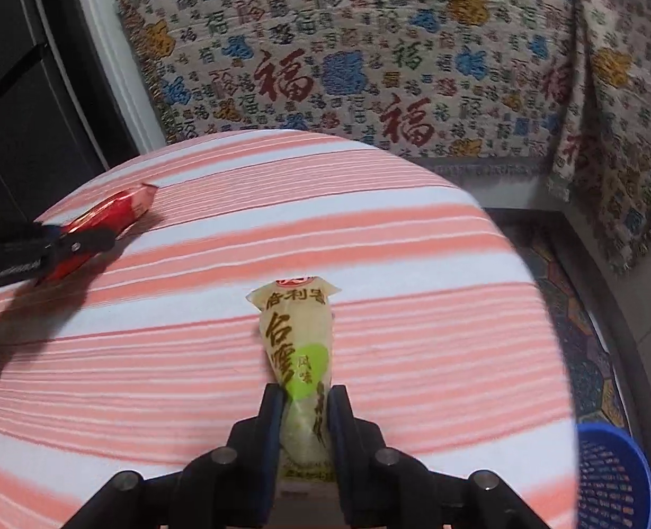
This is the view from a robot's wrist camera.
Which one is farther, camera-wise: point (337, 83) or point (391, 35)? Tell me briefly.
Point (337, 83), by depth.
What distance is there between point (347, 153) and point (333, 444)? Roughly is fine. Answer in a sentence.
My estimate is 27 centimeters.
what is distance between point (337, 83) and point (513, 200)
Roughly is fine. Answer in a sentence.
I get 56 centimeters.
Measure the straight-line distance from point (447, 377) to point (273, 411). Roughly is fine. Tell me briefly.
Roughly 8 centimeters in a straight line.
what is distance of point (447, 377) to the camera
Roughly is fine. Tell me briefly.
Around 13 centimeters.
